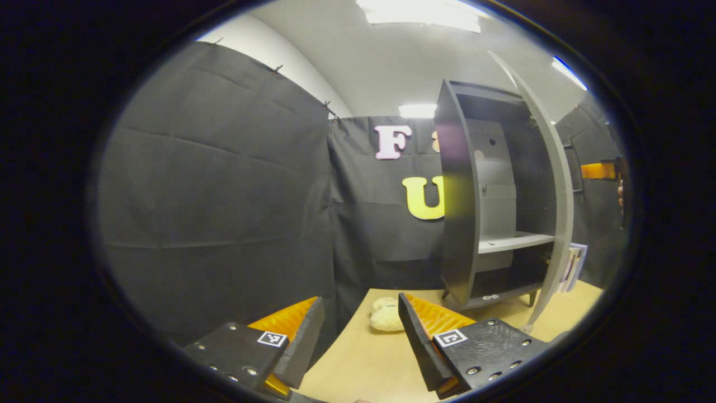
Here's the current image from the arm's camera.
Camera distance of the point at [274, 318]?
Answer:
8.7 cm
